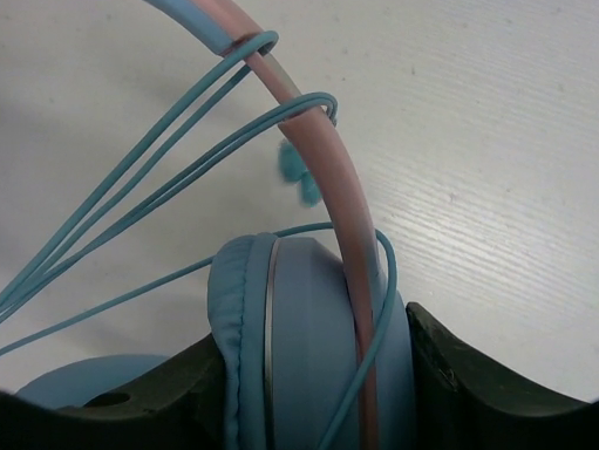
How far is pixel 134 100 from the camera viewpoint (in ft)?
0.98

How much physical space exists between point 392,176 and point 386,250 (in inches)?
1.80

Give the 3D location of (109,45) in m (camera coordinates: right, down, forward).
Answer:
(-0.118, -0.112, 0.299)

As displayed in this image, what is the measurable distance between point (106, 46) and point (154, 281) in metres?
0.15

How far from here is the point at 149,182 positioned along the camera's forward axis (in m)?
0.30

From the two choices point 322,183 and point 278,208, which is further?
point 278,208

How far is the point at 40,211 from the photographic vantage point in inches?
12.10

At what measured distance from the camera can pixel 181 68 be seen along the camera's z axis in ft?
0.96

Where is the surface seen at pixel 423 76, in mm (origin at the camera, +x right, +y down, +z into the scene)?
(76, -90, 277)

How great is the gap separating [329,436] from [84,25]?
0.30m

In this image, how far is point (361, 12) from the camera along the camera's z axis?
280 mm

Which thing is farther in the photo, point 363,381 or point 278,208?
point 278,208

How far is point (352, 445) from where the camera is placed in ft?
0.31

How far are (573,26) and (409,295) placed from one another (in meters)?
0.19

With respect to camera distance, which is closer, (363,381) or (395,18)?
(363,381)

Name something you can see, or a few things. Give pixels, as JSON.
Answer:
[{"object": "teal cable", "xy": [134, 181]}]

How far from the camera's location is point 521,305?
0.898 feet

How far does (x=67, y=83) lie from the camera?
303 mm
